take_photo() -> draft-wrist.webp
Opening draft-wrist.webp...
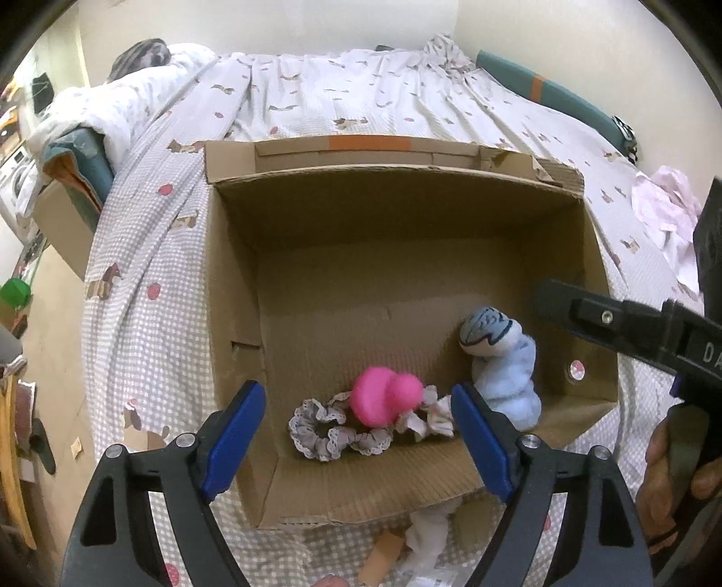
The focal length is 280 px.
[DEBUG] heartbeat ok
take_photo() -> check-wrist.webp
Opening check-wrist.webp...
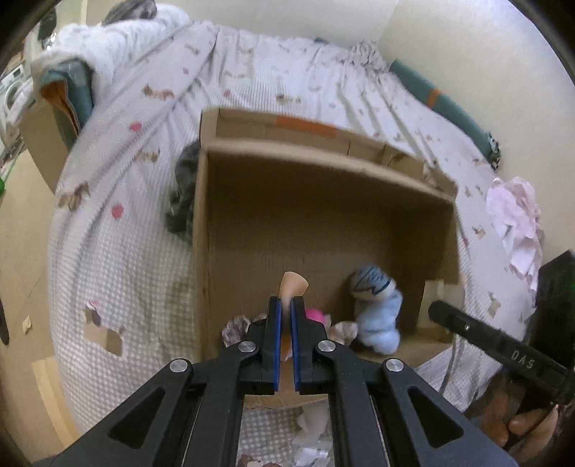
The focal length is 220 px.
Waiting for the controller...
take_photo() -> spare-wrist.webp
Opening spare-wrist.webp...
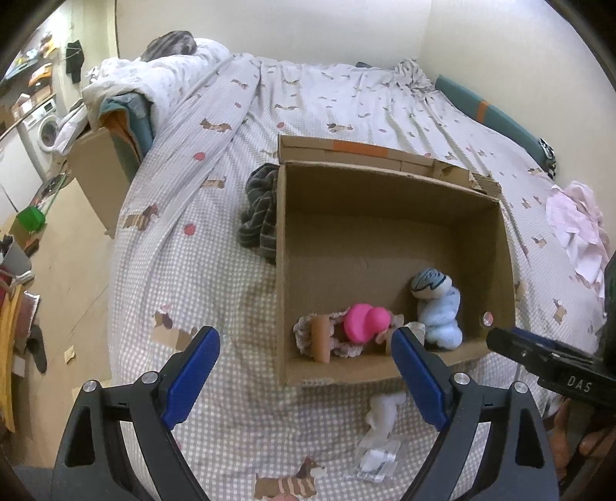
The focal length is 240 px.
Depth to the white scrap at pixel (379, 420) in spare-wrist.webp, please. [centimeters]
20.0 centimetres

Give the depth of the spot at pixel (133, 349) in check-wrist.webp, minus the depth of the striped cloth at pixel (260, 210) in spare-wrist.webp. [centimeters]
-13.6 centimetres

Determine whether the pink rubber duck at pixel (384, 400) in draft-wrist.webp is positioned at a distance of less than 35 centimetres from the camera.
yes

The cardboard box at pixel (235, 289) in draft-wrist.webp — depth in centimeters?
16.2 centimetres

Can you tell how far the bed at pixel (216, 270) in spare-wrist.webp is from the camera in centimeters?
31.2 centimetres

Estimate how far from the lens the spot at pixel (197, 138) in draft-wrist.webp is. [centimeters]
39.9 centimetres

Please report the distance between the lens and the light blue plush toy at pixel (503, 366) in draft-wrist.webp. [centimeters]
19.5 centimetres

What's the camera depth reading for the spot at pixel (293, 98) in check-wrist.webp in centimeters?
55.2 centimetres

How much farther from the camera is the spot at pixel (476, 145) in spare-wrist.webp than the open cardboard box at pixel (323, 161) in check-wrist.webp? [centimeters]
55.6 centimetres

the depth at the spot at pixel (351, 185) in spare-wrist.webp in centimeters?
23.8 centimetres

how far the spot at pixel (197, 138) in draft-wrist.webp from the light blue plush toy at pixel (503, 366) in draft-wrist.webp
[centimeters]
60.1 centimetres

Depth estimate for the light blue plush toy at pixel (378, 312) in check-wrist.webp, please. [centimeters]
23.2 centimetres

